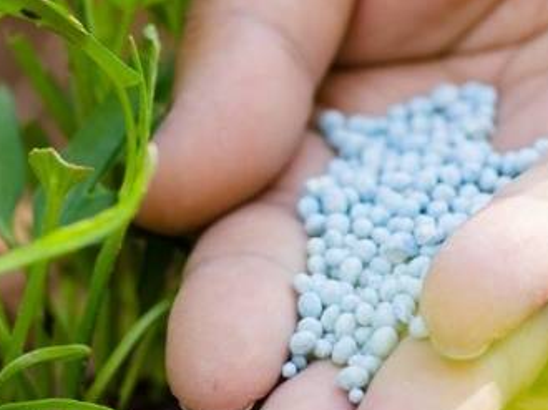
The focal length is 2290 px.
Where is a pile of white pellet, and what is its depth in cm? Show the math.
Position in the image: (389, 223)
Opposite edges: (293, 375), (465, 83)
Size in pixels = sqrt((465 - 293)**2 + (375 - 83)**2) = 339 px
Real size ~ 5.2 cm
Distance = focal length * real size / size in pixels = 2290 * 5.2 / 339 = 35.1 cm
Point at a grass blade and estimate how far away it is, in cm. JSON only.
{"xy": [50, 409], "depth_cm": 30.5}
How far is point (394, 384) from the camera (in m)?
0.313
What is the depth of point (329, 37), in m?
0.387
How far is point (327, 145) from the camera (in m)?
0.384
